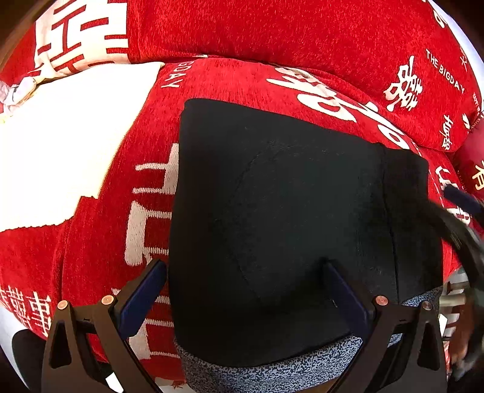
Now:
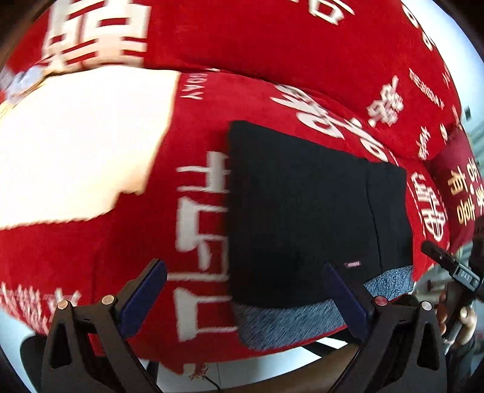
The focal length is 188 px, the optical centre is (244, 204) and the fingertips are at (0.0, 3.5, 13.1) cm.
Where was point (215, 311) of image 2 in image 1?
[165, 337]
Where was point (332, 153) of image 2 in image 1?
[333, 134]
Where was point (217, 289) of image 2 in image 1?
[165, 312]
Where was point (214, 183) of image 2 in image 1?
[169, 181]
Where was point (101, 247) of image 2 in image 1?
[64, 254]
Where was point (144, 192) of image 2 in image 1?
[100, 196]
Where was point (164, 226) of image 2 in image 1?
[115, 235]
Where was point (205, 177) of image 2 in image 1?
[163, 176]
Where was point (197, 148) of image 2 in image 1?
[161, 142]
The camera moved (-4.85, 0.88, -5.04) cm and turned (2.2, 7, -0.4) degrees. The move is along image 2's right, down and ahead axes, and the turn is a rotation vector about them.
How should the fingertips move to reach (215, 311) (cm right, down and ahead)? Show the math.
Match in image 1: (165, 337)
Lens distortion: too large to triangulate
Depth by eye ≈ 14.4 cm
Right of the camera ≈ -2.5 cm
Down from the camera ≈ 9.4 cm
From the fingertips = (right, down, depth) - fingertips = (-2.5, 9.4, 14.4) - (0.0, 3.5, 13.1) = (-2.5, 5.9, 1.3) cm
Is that point where the fingertips would close? no
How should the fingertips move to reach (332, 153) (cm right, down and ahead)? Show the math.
Match in image 1: (333, 134)
Lens distortion: too large to triangulate
Depth by eye ≈ 18.4 cm
Right of the camera ≈ 9.7 cm
Down from the camera ≈ -5.7 cm
From the fingertips = (right, down, depth) - fingertips = (9.7, -5.7, 18.4) - (0.0, 3.5, 13.1) = (9.7, -9.2, 5.3) cm
Is that point where the fingertips would close? no
